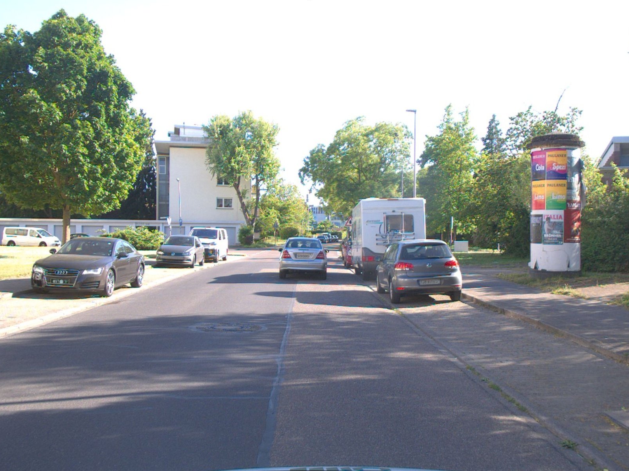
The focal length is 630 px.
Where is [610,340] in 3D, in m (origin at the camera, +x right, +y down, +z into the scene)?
(4.19, 1.42, 9.06)

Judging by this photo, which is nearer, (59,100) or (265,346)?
(265,346)

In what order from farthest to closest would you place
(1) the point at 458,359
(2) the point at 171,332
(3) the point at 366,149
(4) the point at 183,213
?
(4) the point at 183,213, (3) the point at 366,149, (2) the point at 171,332, (1) the point at 458,359

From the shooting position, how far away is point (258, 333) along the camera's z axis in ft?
33.3

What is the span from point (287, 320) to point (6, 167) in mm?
22549

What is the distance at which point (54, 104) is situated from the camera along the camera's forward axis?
28651mm

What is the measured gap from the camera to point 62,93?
91.4 feet

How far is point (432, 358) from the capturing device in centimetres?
844

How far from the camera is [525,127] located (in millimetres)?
48543

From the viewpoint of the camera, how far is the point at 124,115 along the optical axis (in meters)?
30.4

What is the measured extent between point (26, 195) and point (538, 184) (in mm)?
25477

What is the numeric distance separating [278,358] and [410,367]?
1.71 m

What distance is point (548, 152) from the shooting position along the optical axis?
18989 millimetres

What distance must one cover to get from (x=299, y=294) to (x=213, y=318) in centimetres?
490

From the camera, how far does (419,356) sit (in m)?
8.46

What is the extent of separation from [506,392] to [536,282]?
476 inches

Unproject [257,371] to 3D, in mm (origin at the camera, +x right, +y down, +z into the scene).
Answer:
(-653, 1486, 7241)

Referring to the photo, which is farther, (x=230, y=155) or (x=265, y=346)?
(x=230, y=155)

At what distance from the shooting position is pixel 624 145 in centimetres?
3019

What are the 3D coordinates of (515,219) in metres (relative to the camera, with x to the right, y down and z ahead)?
(12.27, -0.95, 38.81)

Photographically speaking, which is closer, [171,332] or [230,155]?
[171,332]

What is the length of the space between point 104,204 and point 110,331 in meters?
23.1

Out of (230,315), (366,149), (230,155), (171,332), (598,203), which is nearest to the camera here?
(171,332)
